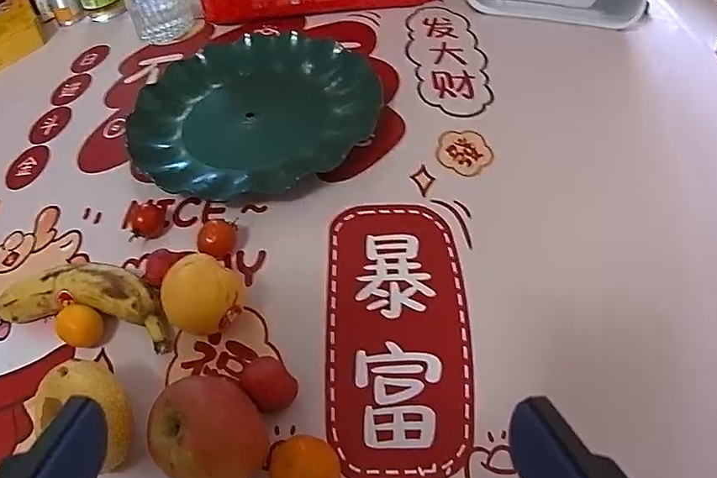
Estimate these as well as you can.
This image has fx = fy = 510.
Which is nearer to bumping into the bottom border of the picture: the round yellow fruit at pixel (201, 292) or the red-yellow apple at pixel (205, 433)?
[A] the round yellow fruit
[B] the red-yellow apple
[B] the red-yellow apple
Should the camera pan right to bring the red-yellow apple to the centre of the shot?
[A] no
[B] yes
[A] no
